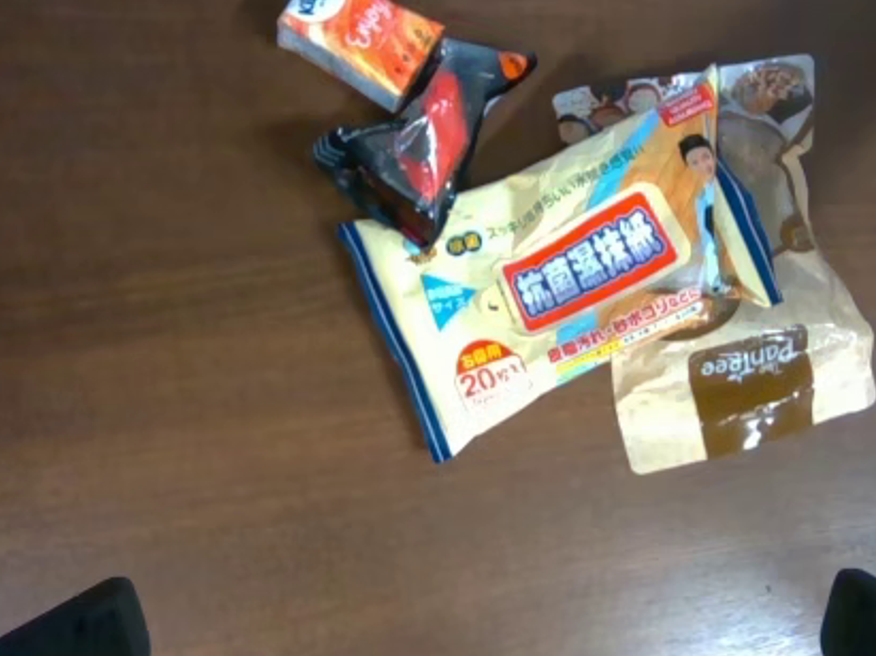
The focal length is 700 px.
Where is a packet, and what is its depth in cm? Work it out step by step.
Position in the image: (570, 271)
Edge pixels: (389, 344), (724, 200)
Size in pixels = sqrt((724 - 389)^2 + (344 - 200)^2) = 365 px
Real size ≈ 18.6 cm
Depth = focal length * real size / size in pixels = 700 * 18.6 / 365 = 35.7 cm
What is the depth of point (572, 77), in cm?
41.5
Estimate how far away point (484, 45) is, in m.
0.376
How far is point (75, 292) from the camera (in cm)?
35.1
